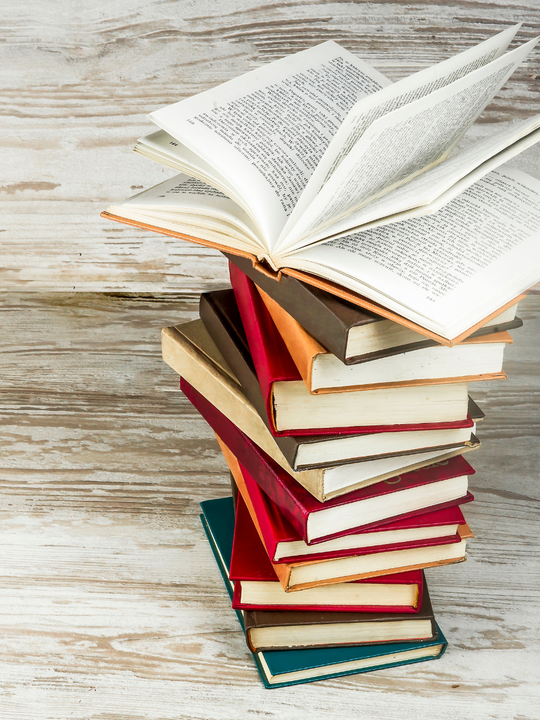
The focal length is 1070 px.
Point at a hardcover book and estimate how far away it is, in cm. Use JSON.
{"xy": [242, 409], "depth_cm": 75.5}
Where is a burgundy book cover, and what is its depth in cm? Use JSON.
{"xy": [299, 494], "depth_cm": 69.9}
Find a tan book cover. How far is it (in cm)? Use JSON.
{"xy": [289, 566], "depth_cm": 70.6}
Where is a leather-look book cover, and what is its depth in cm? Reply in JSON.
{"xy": [313, 282], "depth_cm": 62.5}
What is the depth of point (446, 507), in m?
0.75
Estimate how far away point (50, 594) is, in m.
0.78
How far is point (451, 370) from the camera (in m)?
0.68
